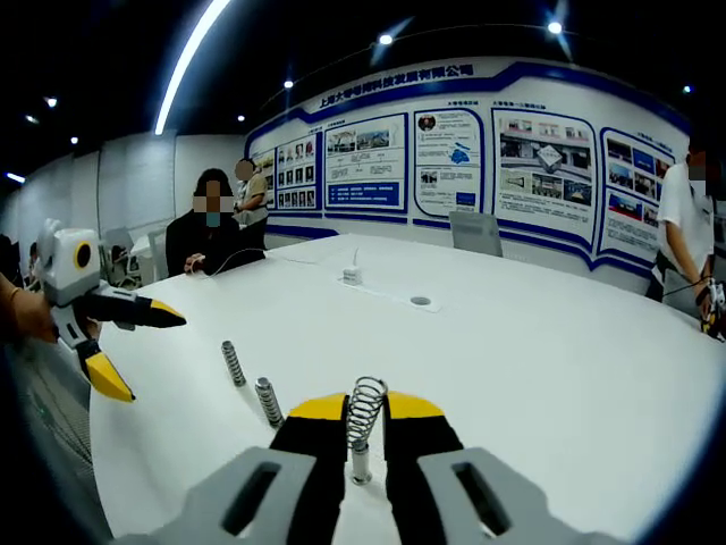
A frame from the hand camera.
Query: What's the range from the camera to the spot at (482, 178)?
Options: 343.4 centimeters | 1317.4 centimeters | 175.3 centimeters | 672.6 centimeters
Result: 175.3 centimeters
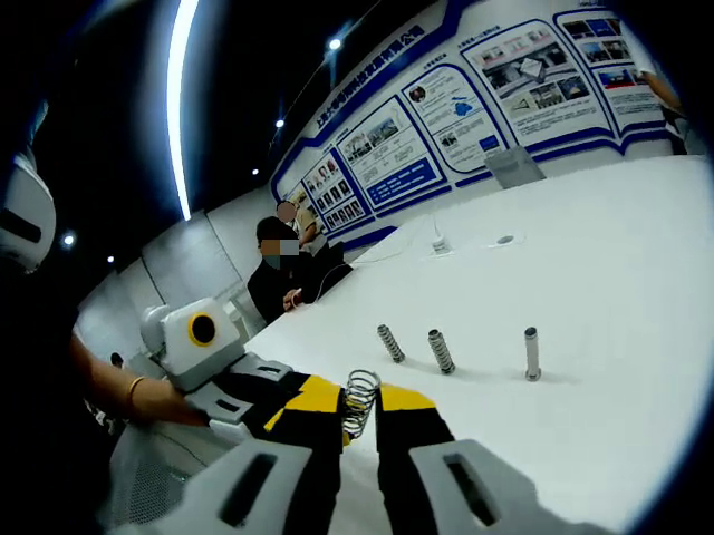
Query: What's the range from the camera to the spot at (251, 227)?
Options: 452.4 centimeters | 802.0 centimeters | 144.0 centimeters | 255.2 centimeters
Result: 452.4 centimeters
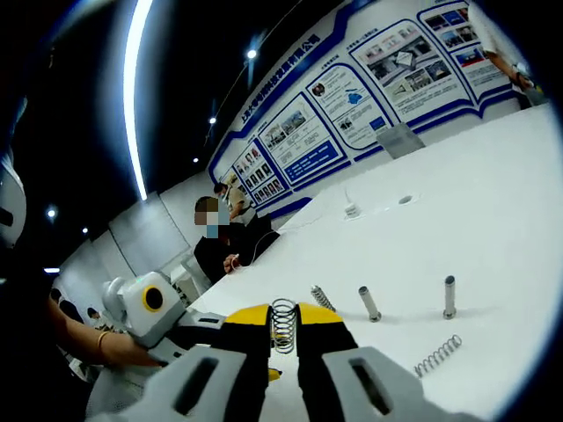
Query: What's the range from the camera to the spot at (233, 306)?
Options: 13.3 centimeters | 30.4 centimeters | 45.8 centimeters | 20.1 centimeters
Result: 45.8 centimeters
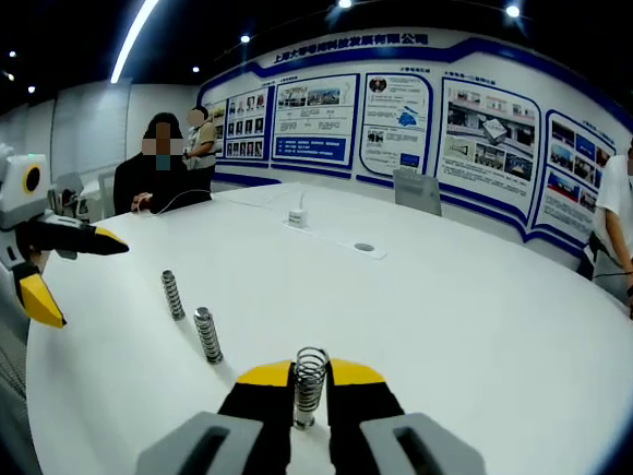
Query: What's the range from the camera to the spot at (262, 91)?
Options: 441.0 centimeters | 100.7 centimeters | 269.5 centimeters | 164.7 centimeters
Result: 269.5 centimeters
